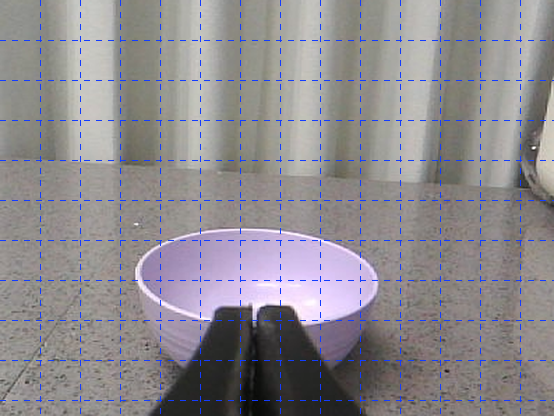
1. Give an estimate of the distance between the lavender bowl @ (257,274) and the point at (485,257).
23.5 centimetres.
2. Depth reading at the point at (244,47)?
78.3 centimetres.
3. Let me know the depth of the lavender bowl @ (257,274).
43.7 centimetres.
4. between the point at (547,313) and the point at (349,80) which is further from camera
The point at (349,80).
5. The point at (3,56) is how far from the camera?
78.8 centimetres.
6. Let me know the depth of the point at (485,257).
58.3 centimetres.
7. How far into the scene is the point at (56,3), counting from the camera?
78.8 centimetres.
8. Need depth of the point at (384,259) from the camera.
56.6 centimetres.
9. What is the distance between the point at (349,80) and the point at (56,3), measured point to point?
35.0 centimetres.
